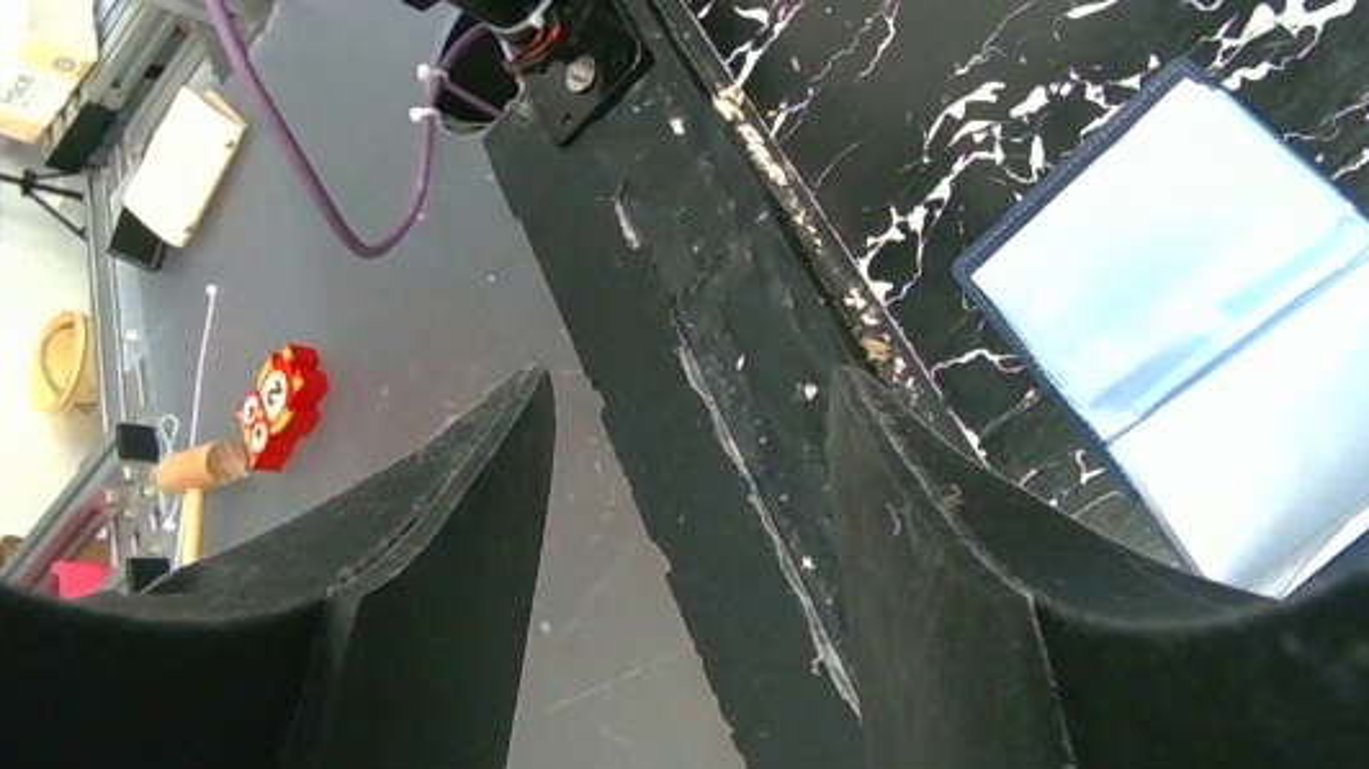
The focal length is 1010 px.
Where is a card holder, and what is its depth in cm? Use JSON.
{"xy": [1272, 369], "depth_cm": 28.1}
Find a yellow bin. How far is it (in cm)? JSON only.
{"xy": [65, 363], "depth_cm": 232.8}
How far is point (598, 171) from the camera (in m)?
0.498
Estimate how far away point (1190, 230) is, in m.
0.307
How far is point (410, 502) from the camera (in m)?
0.093
